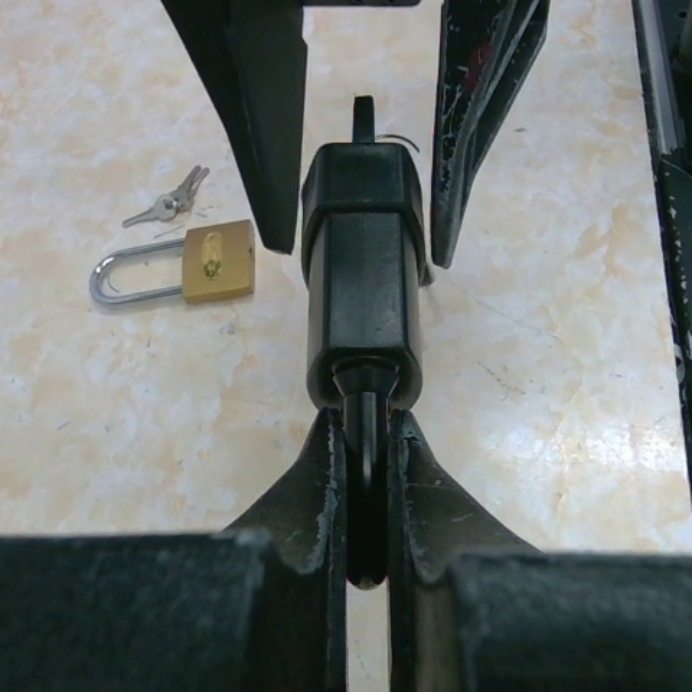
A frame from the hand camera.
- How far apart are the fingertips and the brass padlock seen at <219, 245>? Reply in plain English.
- 29.7 cm away.
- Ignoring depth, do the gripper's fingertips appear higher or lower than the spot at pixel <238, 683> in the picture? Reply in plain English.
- The gripper's fingertips are higher in the picture.
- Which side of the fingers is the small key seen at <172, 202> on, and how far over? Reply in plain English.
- About 14.5 cm to the left, I think.
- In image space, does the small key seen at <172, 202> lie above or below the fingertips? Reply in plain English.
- In the image, the small key seen at <172, 202> is above the fingertips.
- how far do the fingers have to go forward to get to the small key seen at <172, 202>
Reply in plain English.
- Approx. 28.8 cm.
